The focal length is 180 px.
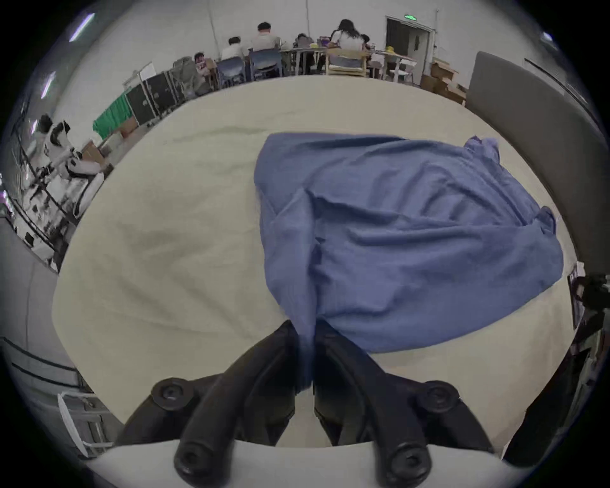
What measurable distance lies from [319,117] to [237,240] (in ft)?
1.16

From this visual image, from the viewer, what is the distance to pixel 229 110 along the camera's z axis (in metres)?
0.47

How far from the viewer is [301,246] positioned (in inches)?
6.89

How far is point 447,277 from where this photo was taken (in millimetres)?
168

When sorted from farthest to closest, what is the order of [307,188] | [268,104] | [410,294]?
[268,104] → [307,188] → [410,294]

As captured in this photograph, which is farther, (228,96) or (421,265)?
(228,96)

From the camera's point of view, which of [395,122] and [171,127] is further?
[171,127]

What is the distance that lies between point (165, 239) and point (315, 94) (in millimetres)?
635

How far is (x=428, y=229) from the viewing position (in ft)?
0.60

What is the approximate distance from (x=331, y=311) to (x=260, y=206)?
0.15 meters

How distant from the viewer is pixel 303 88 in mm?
553

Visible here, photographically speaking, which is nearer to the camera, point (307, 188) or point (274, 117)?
point (307, 188)

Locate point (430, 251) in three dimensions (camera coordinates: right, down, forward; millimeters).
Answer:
(145, 8, 178)

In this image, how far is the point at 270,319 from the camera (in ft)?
0.55

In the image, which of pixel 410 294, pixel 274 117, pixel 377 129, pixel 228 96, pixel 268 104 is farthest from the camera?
pixel 228 96

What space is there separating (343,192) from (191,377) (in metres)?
0.29

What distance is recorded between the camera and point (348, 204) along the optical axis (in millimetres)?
206

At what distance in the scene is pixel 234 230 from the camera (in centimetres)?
20.9

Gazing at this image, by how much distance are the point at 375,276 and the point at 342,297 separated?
41 mm

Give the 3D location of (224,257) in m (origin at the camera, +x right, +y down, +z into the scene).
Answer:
(-0.092, 0.014, 0.193)

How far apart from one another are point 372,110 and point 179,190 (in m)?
0.51

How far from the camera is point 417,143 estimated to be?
264 millimetres

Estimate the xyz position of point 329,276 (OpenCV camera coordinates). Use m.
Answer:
(0.024, 0.031, 0.176)
